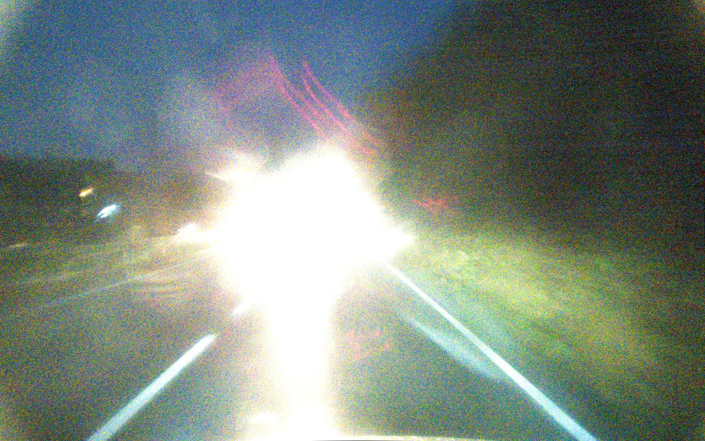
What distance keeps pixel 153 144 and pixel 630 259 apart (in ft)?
116

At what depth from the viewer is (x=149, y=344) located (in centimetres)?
712

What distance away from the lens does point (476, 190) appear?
931 inches

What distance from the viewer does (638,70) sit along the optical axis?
13339mm

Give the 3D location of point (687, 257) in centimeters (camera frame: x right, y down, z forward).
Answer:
(476, 55, 856)

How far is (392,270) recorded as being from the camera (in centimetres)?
1782

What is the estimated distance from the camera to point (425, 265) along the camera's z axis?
19760mm

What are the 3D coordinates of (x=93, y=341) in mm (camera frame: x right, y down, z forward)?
(-3223, 1441, 7217)

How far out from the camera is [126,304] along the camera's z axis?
415 inches

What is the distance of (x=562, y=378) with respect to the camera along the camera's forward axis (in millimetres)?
5914

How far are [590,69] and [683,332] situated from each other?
9633 mm

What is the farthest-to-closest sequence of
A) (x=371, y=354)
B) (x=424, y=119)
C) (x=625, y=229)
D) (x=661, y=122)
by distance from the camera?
(x=424, y=119) > (x=661, y=122) > (x=625, y=229) > (x=371, y=354)

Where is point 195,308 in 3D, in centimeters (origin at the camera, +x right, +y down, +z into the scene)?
(-277, 149, 1013)

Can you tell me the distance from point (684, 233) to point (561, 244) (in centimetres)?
542

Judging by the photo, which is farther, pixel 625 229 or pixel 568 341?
pixel 625 229

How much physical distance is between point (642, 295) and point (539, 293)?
93.0 inches

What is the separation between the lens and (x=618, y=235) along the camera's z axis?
9.95m

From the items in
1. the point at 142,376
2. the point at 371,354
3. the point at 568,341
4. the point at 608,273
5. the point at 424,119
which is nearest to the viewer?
the point at 142,376

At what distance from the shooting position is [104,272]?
51.2 feet

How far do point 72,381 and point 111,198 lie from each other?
37.0 metres

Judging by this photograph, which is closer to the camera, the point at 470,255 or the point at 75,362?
the point at 75,362

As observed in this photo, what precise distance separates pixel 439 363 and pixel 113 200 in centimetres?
3743

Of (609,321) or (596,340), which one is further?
(609,321)
